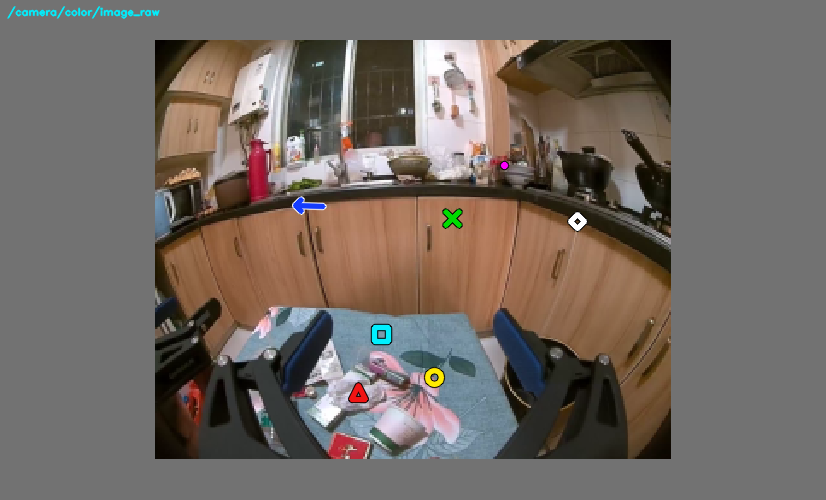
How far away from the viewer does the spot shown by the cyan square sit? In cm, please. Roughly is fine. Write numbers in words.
Forty-six centimetres
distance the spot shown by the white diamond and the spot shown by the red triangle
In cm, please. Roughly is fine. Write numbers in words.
Sixty-six centimetres
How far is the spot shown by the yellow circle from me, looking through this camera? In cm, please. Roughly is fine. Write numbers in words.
Thirty-five centimetres
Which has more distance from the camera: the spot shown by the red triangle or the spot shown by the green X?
The spot shown by the green X
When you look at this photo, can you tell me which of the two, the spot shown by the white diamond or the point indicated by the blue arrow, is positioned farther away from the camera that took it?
The point indicated by the blue arrow
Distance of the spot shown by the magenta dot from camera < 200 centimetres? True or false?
True
